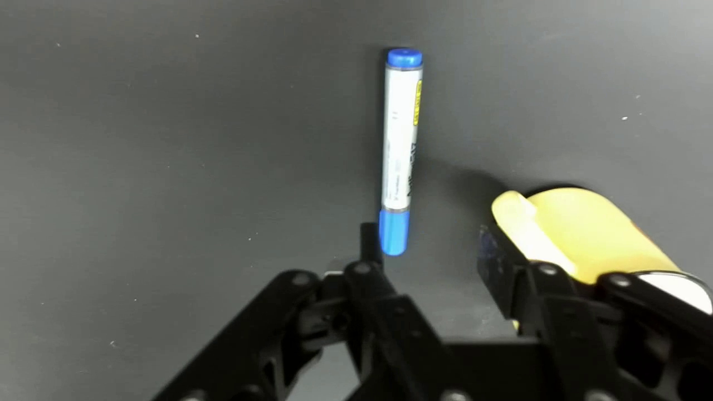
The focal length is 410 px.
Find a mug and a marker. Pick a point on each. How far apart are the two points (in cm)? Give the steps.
Mug: at (590, 228), depth ≈ 21.8 cm
Marker: at (398, 140), depth ≈ 23.4 cm
Offset in the image plane ≈ 11.2 cm
Depth offset = 23.4 - 21.8 = 1.6 cm
Straight-line distance = √(offset in the image plane² + depth offset²) = √(11.2² + 1.6²) = 11.3 cm
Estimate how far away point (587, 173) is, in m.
0.261
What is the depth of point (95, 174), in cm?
25.6
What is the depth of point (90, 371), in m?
0.367
